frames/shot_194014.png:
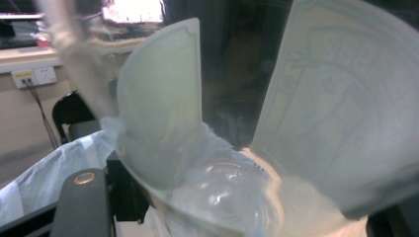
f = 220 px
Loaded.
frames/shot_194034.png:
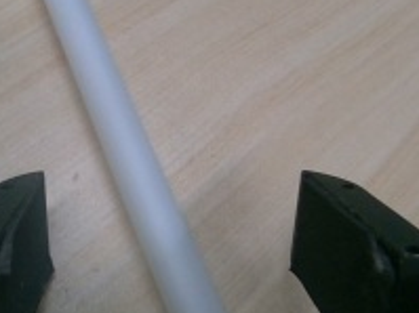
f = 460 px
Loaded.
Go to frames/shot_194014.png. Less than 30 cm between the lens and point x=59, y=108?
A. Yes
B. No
B.
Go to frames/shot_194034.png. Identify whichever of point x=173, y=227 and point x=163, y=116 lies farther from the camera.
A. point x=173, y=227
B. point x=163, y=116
B.
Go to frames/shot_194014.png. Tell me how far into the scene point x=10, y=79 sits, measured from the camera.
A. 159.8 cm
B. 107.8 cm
B.
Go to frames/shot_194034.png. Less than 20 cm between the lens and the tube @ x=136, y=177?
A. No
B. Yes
B.
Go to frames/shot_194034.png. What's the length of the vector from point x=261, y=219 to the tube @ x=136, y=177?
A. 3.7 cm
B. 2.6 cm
A.
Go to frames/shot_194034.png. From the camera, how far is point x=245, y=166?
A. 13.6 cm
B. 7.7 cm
A.
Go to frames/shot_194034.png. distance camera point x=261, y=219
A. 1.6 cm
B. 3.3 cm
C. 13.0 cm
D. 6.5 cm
C.
